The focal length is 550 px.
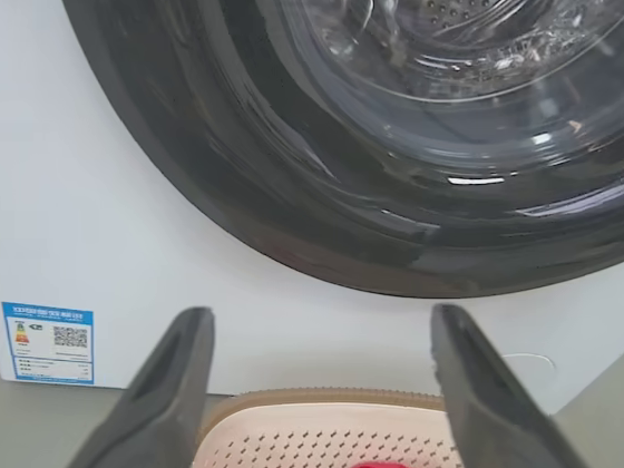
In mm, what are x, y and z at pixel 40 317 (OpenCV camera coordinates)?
(-218, 67, 441)

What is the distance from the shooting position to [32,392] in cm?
49.8

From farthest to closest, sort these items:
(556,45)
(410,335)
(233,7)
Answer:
(410,335)
(556,45)
(233,7)

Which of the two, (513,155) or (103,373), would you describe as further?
(103,373)

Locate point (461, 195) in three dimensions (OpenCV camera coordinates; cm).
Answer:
(10.4, -2.7, 37.8)

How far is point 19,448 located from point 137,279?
19.1 cm

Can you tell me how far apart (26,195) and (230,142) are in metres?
0.149

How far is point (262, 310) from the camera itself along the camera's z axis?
0.443 m

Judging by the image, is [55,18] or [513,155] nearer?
[55,18]

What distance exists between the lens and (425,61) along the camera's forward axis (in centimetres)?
35.8

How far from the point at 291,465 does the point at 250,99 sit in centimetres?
29.4

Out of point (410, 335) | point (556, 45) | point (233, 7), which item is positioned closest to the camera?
point (233, 7)

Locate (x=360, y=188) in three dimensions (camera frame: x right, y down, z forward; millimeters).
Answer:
(31, -30, 361)

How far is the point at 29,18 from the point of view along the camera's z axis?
0.289 metres

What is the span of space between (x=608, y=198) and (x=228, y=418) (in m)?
0.310

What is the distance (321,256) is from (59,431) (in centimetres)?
29.3

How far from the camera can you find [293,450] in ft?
1.407

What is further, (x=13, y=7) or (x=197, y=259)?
(x=197, y=259)

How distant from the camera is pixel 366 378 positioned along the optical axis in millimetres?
507

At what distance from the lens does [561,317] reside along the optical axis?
46.5cm

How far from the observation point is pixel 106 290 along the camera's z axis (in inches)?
16.62

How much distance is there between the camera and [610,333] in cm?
48.8

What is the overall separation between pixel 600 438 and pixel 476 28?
504mm
